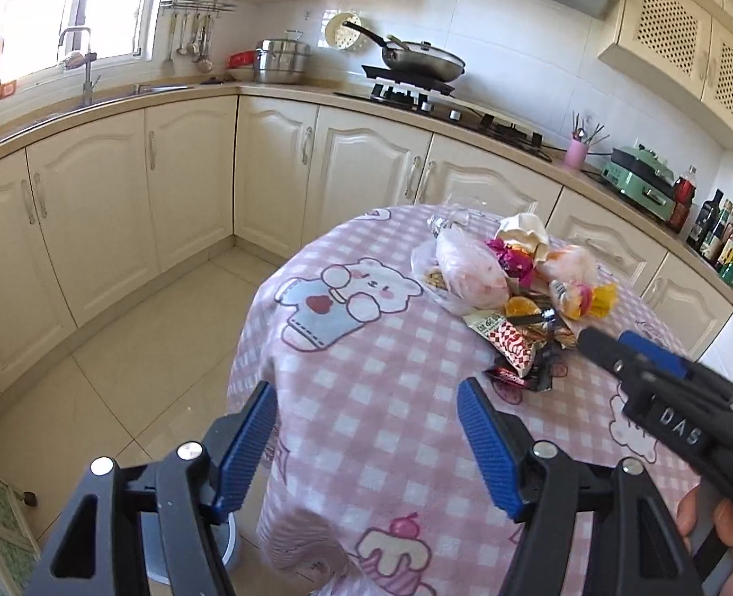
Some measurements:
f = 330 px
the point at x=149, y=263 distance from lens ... 1.073m
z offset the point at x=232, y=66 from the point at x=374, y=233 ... 1.018m
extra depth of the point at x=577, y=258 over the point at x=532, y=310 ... 0.068m
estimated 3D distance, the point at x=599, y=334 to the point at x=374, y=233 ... 0.260m
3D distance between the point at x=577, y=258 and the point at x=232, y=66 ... 1.918m
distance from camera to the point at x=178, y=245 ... 1.188m
